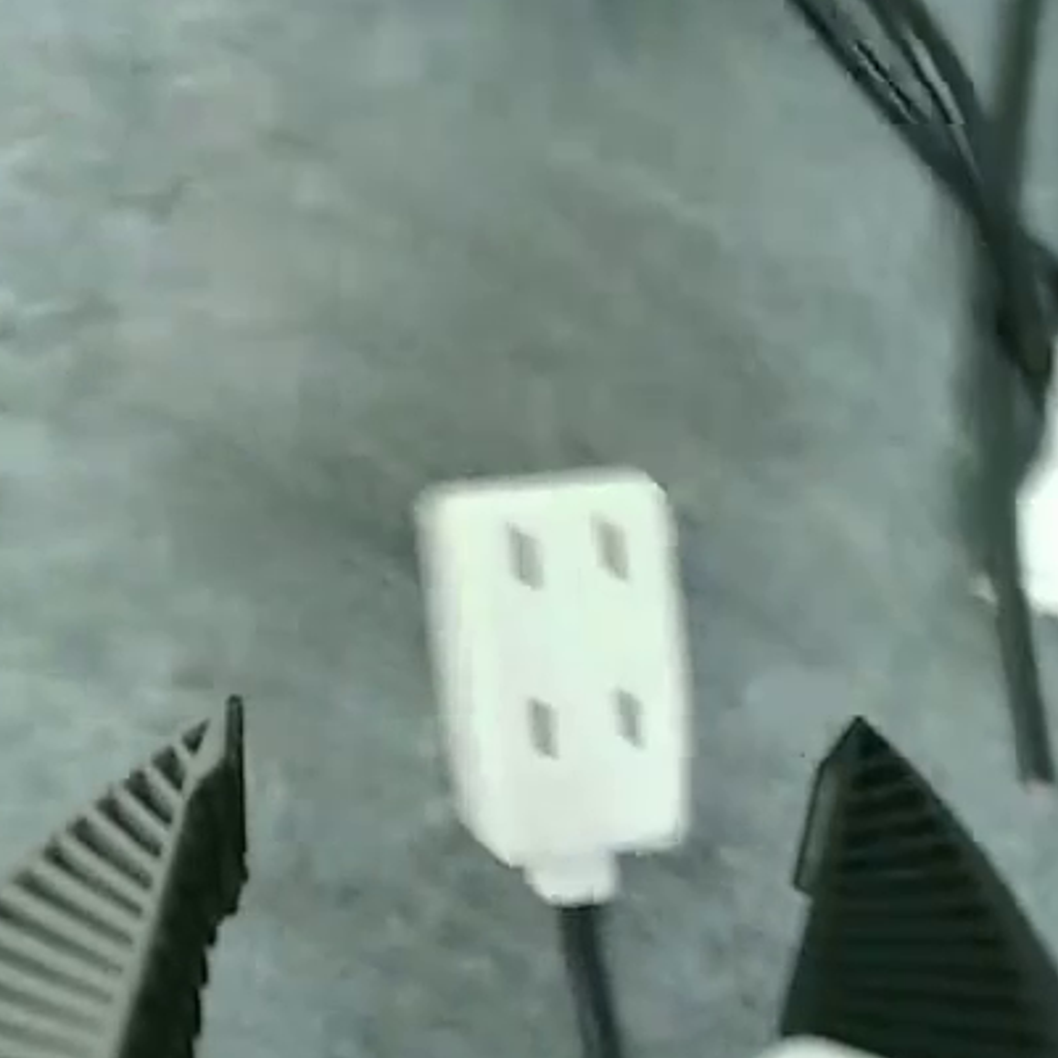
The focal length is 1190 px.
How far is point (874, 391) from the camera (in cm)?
17.7
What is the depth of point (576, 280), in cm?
17.1
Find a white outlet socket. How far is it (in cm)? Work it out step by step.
Pixel: (555, 666)
Opposite edges: (538, 476), (589, 901)
Size in the image = sqrt((589 - 538)^2 + (901 - 476)^2) = 428 px
Real size: about 5.8 cm
Distance = focal length * real size / size in the image = 1190 * 5.8 / 428 = 16.1 cm
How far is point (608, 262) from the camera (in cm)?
17.2
